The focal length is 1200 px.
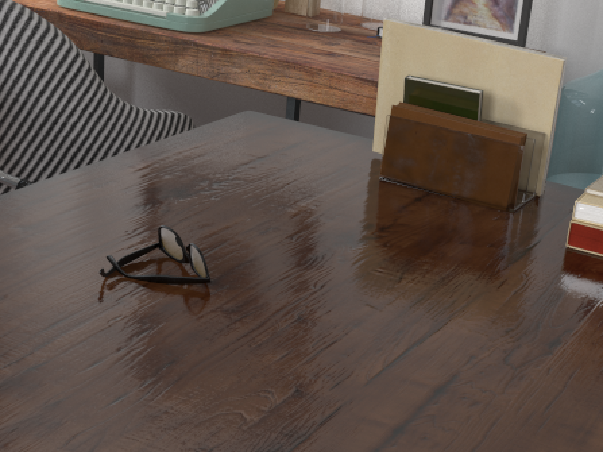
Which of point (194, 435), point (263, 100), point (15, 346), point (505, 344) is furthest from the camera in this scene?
point (263, 100)

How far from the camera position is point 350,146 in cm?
207

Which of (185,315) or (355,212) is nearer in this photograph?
(185,315)

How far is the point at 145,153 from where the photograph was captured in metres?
1.93

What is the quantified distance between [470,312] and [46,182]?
68 cm

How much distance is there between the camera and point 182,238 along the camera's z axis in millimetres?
1596

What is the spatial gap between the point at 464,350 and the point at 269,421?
290mm

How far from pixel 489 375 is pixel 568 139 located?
5.31 feet

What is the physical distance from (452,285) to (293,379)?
13.9 inches

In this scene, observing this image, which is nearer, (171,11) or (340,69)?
(340,69)

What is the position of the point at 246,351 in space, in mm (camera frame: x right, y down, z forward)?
(-60, 136, 1295)

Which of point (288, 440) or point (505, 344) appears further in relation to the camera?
point (505, 344)

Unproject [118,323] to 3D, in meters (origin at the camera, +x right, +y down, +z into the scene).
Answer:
(-0.20, 0.11, 1.33)

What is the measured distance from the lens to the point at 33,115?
2496 mm

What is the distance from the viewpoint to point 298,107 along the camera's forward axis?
2791 millimetres

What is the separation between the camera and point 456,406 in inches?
47.8

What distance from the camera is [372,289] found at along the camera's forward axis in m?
1.49

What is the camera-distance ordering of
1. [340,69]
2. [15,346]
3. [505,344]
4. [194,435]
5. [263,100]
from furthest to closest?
[263,100]
[340,69]
[505,344]
[15,346]
[194,435]

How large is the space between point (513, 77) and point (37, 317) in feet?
2.87

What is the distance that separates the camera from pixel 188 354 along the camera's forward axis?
128cm

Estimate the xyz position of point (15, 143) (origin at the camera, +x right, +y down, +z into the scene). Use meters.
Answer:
(-0.60, -0.17, 2.53)

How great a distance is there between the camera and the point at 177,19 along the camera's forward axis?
285 centimetres

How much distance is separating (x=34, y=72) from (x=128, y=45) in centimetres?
47
